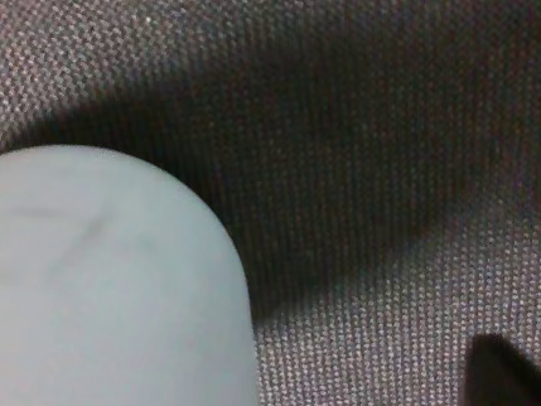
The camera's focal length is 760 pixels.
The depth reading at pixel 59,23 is 0.143 meters.
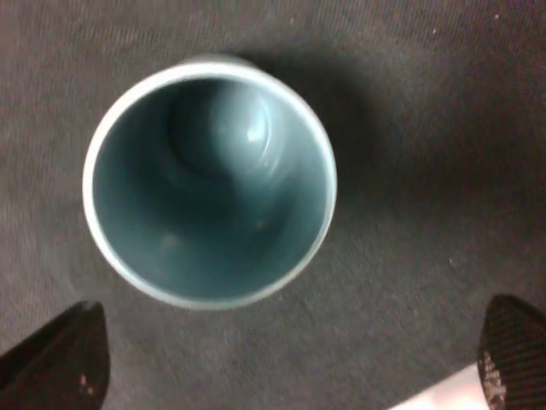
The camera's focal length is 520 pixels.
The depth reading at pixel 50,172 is 0.247 meters.
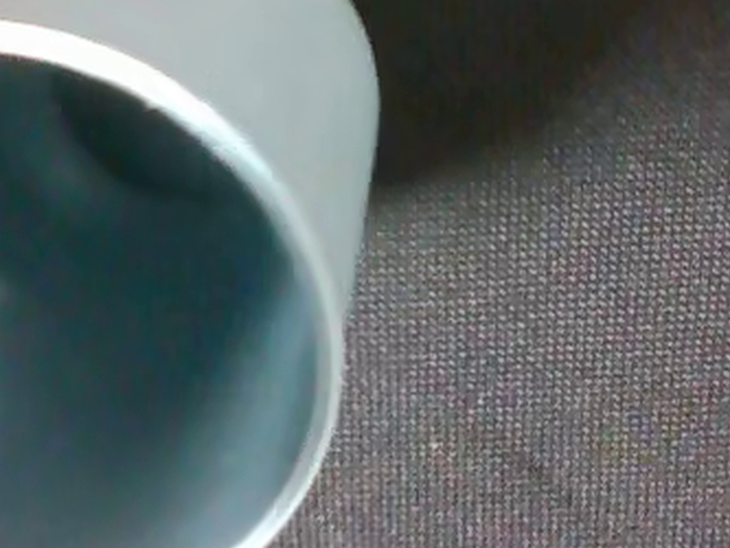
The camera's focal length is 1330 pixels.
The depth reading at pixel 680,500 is 0.267 meters.
